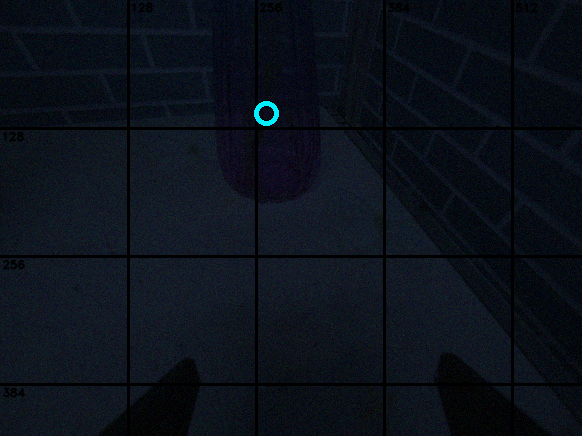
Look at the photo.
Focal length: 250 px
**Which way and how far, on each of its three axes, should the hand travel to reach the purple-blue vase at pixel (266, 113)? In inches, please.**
left by 1.5 inches / up by 2.9 inches / forward by 6.9 inches

